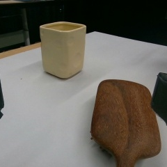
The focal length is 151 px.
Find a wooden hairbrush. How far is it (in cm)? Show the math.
Location: (124, 122)
Opposite edges: (91, 123), (157, 123)
Apparent size = 157 − 91 = 66 px
Physical size ≈ 8.2 cm
Distance from the camera = focal length × physical size ÷ apparent size = 151 × 8.2 ÷ 66 = 18.8 cm
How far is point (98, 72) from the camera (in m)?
0.379
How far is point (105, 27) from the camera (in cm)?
87.5
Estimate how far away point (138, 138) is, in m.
0.164
